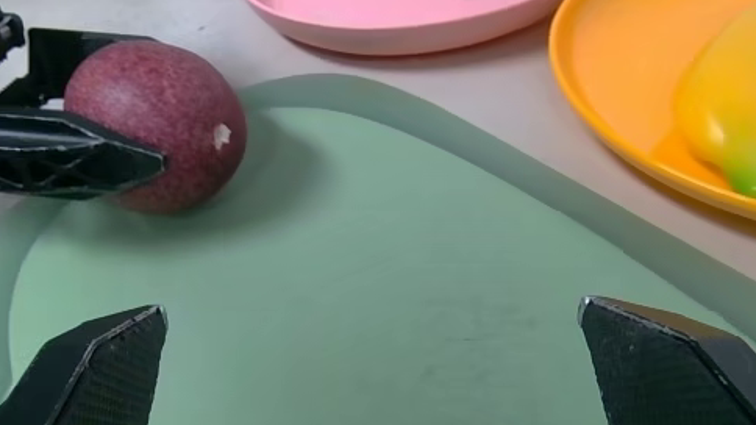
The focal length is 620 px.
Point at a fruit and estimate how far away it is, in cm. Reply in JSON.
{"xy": [152, 91], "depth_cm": 20.9}
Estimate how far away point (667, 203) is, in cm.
20.3
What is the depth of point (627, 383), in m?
0.087
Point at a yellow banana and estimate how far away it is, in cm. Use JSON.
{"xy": [727, 136], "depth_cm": 19.8}
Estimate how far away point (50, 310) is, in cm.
22.7
